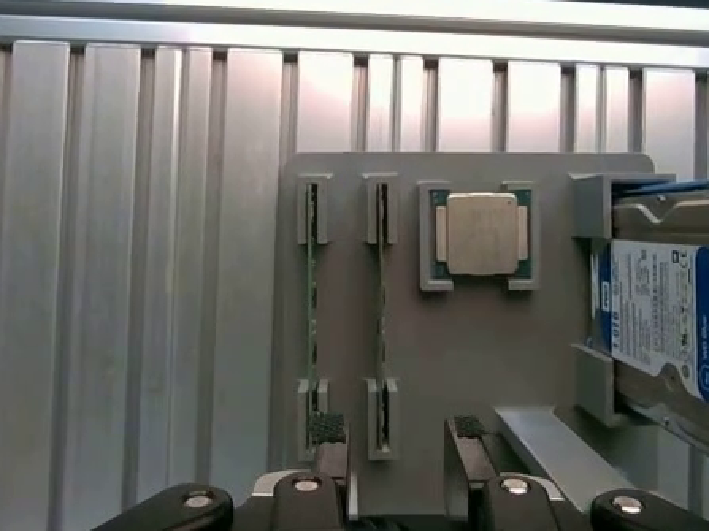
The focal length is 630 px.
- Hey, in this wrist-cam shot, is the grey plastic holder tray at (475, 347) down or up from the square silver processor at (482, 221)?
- Down.
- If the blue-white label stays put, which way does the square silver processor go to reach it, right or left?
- Right.
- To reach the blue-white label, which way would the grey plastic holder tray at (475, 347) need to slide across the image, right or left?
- Right.
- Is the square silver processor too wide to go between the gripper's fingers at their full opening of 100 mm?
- No.
